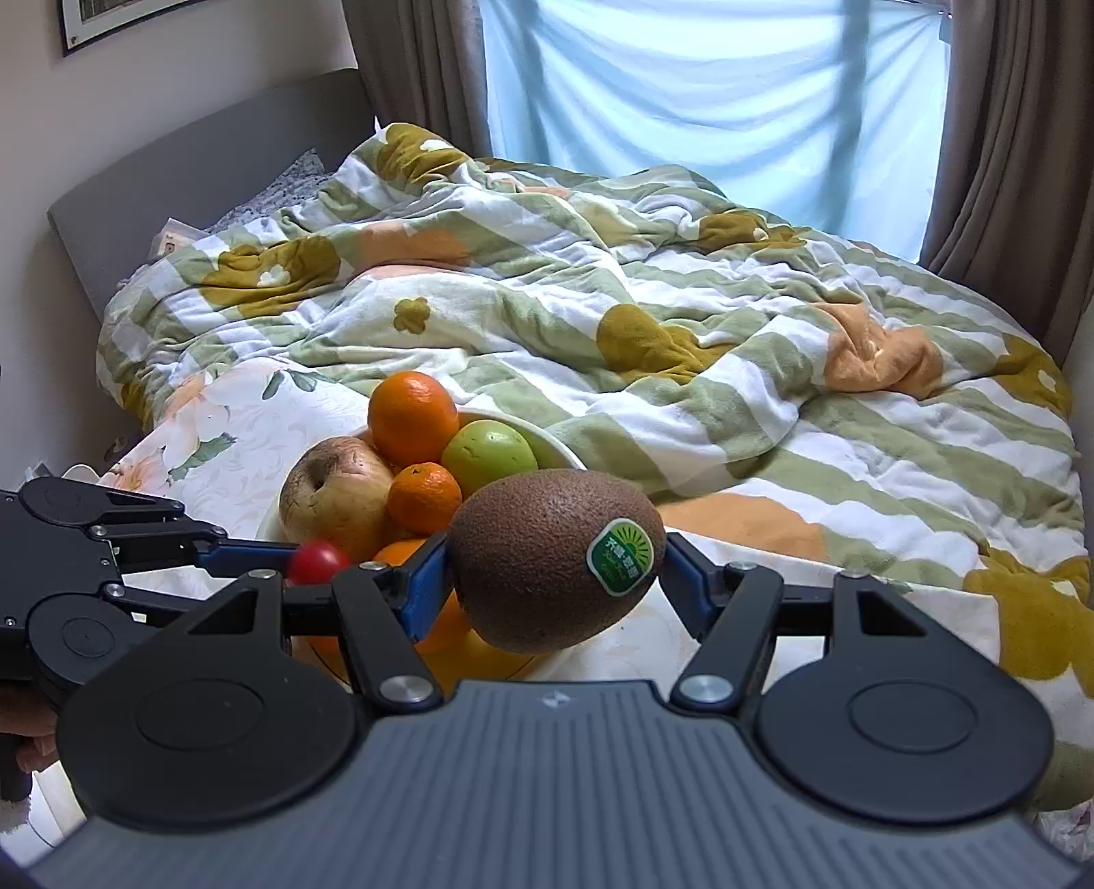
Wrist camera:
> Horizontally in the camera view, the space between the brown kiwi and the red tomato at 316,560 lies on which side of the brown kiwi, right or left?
left
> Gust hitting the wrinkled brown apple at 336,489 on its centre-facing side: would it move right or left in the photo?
left
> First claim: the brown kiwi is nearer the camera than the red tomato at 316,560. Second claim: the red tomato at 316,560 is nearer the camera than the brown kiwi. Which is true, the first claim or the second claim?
the first claim
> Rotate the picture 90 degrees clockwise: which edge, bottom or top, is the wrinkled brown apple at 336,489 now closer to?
top
